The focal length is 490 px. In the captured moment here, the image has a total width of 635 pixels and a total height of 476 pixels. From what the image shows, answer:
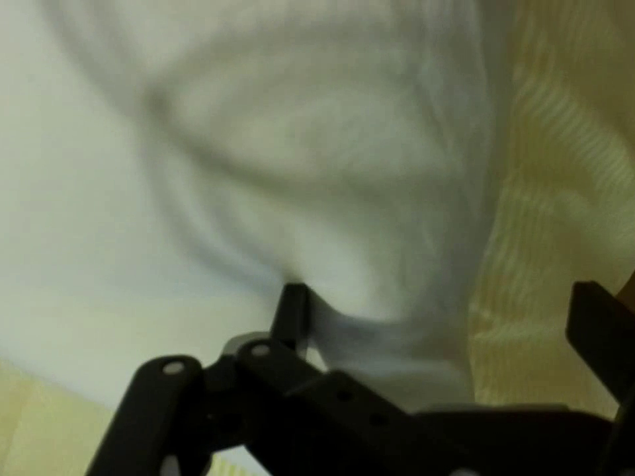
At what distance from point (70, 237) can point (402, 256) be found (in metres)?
0.12

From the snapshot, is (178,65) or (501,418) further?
(178,65)

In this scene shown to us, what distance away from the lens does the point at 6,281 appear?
206mm

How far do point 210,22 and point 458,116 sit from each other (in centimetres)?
8.0

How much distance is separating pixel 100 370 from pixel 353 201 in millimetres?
139

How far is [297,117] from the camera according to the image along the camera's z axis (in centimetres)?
15.0

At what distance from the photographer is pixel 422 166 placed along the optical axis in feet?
0.50

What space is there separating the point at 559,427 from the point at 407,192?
0.09 meters

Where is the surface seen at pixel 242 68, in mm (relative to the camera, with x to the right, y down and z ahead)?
(-22, -51, 148)

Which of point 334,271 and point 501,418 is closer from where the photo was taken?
point 501,418

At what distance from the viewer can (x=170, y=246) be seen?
0.573ft

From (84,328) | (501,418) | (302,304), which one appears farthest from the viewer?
(84,328)

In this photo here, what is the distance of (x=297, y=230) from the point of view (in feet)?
0.52

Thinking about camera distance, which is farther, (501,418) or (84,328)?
(84,328)

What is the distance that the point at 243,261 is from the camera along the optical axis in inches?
6.63

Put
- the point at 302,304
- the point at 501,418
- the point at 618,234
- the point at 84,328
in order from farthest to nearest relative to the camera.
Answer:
the point at 618,234
the point at 84,328
the point at 302,304
the point at 501,418

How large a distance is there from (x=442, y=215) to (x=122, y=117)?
0.11m

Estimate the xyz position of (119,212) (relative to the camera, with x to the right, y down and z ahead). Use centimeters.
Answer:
(-6.9, -0.9, 17.5)

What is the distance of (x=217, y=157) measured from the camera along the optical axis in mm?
158

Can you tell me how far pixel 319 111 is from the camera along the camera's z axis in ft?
0.49

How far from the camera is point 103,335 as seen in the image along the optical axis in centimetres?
20.6

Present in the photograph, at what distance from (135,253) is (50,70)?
0.07m

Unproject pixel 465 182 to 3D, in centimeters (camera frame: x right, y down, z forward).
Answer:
(5.0, -1.9, 16.0)
